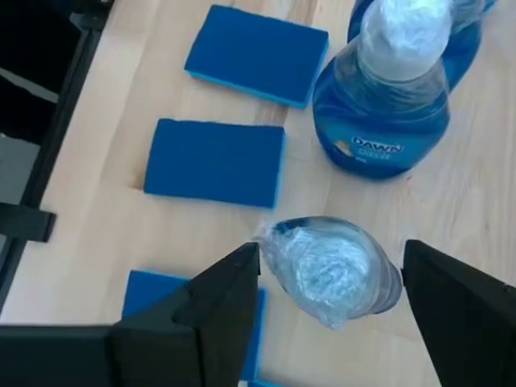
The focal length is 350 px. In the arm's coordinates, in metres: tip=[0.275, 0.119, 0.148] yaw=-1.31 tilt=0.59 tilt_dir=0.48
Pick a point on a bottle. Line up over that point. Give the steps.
Bottle: pixel (381, 97)
Spot straight below the gripper: (329, 254)
Error right in the image ≈ 0.021 m
Error up in the image ≈ 0.062 m
Image right, in the arm's axes = (cos(yaw), sin(yaw)) = (cos(-1.31), sin(-1.31)) = (0.258, -0.966)
Image up, in the arm's axes = (-sin(yaw), cos(yaw)) = (0.966, 0.258)
Move = error right × image right + error up × image up = 0.021 × (0.258, -0.966) + 0.062 × (0.966, 0.258) = (0.065, -0.004) m
New position = tip + move = (0.275, 0.119) + (0.065, -0.004) = (0.340, 0.115) m
Distance to move = √(0.065² + (-0.004)²) = 0.065 m
Lined up already (within 0.02 m)? 0.065 ≥ 0.02, so no
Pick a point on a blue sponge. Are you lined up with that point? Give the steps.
Blue sponge: pixel (215, 160)
Spot straight below the gripper: (329, 254)
Error right in the image ≈ -0.090 m
Error up in the image ≈ 0.076 m
Image right, in the arm's axes = (cos(yaw), sin(yaw)) = (cos(-1.31), sin(-1.31)) = (0.258, -0.966)
Image up, in the arm's axes = (-sin(yaw), cos(yaw)) = (0.966, 0.258)
Move = error right × image right + error up × image up = -0.090 × (0.258, -0.966) + 0.076 × (0.966, 0.258) = (0.050, 0.107) m
New position = tip + move = (0.275, 0.119) + (0.050, 0.107) = (0.325, 0.226) m
Distance to move = √(0.050² + 0.107²) = 0.118 m
Lined up (within 0.02 m)? 0.118 ≥ 0.02, so no
